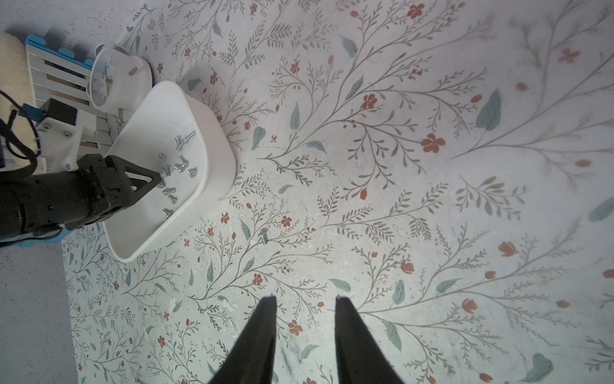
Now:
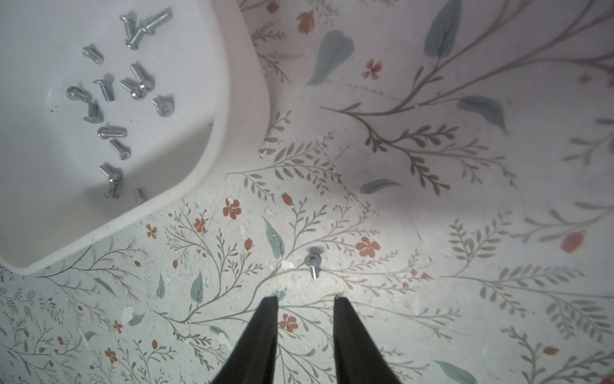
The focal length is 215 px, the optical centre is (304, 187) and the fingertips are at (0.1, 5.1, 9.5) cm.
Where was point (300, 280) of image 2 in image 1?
[260, 250]
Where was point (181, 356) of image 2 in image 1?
[203, 325]
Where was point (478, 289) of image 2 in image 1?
[336, 229]
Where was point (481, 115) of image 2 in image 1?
[315, 147]
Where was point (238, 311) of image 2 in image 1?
[232, 280]
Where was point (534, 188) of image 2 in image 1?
[342, 173]
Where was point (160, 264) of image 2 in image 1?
[190, 262]
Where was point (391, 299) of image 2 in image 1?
[302, 247]
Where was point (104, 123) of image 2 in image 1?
[165, 187]
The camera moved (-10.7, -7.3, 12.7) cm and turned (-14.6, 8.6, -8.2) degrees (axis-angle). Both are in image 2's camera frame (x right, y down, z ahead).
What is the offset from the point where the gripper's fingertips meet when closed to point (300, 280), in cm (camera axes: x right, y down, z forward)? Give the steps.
Match in image 1: (260, 250)
Lens distortion: small
Without the rotation = (260, 250) rotated by (14.6, -8.6, 8.2) degrees = (223, 186)
Shift in y = 186 − 280 = -94 px
Pixels from centre = 186 − 187 = -1 px
Depth = (focal length × move down − pixels from centre × move ahead) / shift = (215 × (-7.3) − (-1) × 12.7) / (-94) = (-1569.5 − (-12.7)) / (-94) = -1556.8 / (-94) = 16.6 cm
Right of the camera ≈ -0.3 cm
Down from the camera ≈ 6.7 cm
Offset = (right, down, depth) − fingertips = (-0.3, 6.7, 16.6) − (0.1, 5.1, 9.5) = (-0.4, 1.6, 7.1) cm
Between the fingers? no
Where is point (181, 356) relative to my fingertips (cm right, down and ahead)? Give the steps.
Match in image 1: (203, 325)
Lens distortion: small
Without the rotation = (203, 325) rotated by (14.6, -8.6, 8.2) degrees = (160, 249)
Shift in y = 249 − 356 = -107 px
Pixels from centre = 249 − 187 = 62 px
Depth = (focal length × move down − pixels from centre × move ahead) / shift = (215 × (-7.3) − 62 × 12.7) / (-107) = (-1569.5 − 787.4) / (-107) = -2356.9 / (-107) = 22.0 cm
Right of the camera ≈ -12.5 cm
Down from the camera ≈ 16.1 cm
Offset = (right, down, depth) − fingertips = (-12.5, 16.1, 22.0) − (0.1, 5.1, 9.5) = (-12.6, 11.0, 12.5) cm
Between the fingers? no
